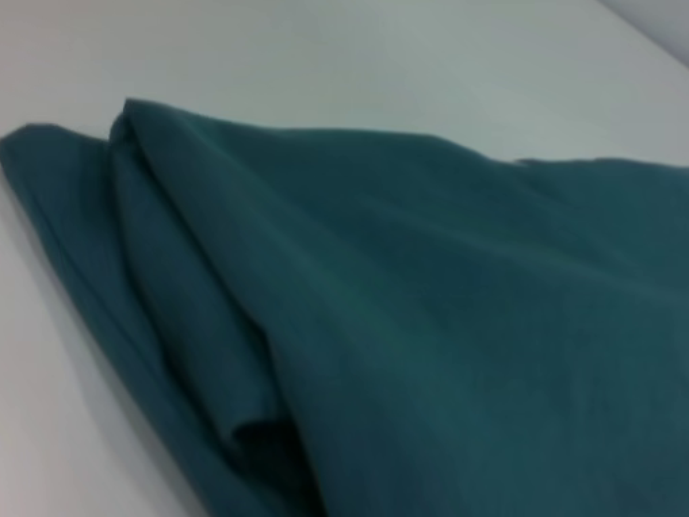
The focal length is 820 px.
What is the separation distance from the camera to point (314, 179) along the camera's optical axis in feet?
1.165

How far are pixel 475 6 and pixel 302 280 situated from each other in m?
0.605

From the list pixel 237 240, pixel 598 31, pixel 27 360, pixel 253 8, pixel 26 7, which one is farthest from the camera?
pixel 598 31

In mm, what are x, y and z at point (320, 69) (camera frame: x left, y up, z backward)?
(15, 114, -496)

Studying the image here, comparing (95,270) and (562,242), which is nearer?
(95,270)

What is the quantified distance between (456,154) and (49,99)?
202 millimetres

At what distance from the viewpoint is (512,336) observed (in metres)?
0.333

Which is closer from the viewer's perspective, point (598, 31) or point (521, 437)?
point (521, 437)

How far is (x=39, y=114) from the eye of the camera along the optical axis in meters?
0.329

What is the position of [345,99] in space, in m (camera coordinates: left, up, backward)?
(-0.001, 0.092, -0.477)

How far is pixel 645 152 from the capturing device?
0.646 m

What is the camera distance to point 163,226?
27.4 cm

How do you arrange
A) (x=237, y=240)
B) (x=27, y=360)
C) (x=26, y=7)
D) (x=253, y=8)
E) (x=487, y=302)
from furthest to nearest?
(x=253, y=8)
(x=26, y=7)
(x=487, y=302)
(x=237, y=240)
(x=27, y=360)

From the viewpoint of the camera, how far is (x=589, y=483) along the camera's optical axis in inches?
11.22

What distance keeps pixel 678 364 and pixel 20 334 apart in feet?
0.921

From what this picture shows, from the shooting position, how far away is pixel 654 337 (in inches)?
15.13

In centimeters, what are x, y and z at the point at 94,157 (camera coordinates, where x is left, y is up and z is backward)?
(9.5, 3.8, -31.0)

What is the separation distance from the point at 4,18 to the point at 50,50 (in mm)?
29

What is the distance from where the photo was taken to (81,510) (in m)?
0.205

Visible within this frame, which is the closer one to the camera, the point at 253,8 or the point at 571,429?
the point at 571,429

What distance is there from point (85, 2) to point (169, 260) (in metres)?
0.227

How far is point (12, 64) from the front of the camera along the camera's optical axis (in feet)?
1.146

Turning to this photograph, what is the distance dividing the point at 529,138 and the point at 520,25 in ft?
0.990
